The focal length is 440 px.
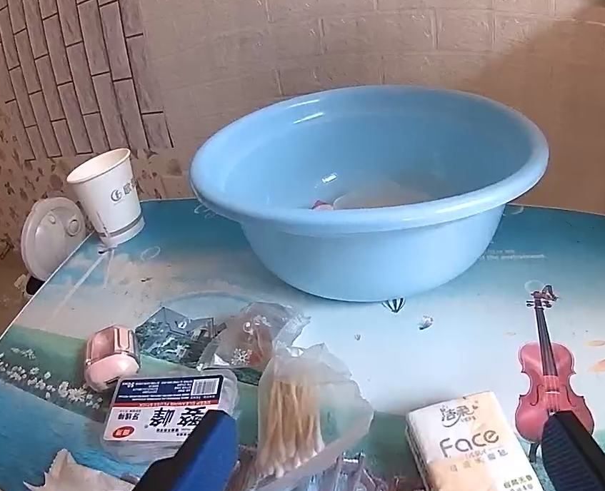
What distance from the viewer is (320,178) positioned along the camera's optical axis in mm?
416

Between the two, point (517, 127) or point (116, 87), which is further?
point (116, 87)

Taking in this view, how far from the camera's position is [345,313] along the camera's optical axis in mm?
294

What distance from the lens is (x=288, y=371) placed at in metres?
0.21

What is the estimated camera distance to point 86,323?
0.34 m

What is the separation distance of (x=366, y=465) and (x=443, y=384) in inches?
2.66

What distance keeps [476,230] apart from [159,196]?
0.99 metres

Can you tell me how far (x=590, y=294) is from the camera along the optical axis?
0.26 m

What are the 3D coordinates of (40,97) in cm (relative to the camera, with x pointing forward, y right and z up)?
(104.4, -76.9, 43.5)

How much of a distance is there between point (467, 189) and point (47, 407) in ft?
1.23

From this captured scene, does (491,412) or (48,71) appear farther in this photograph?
(48,71)

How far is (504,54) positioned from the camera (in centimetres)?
63.2

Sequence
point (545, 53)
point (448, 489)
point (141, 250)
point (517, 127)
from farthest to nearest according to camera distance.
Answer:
point (545, 53) → point (141, 250) → point (517, 127) → point (448, 489)

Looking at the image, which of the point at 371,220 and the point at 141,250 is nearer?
the point at 371,220

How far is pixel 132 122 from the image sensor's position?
0.99 m

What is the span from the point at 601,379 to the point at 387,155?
11.00 inches

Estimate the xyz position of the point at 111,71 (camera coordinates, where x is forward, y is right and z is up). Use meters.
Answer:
(0.923, -0.473, 0.418)

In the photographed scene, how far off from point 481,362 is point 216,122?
0.82 metres

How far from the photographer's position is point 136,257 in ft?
1.35

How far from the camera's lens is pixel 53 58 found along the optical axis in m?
0.95

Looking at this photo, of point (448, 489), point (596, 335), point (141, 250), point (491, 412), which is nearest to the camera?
point (448, 489)

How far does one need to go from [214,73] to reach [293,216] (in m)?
0.74

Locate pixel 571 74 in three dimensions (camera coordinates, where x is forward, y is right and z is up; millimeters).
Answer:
(601, 436, 309)
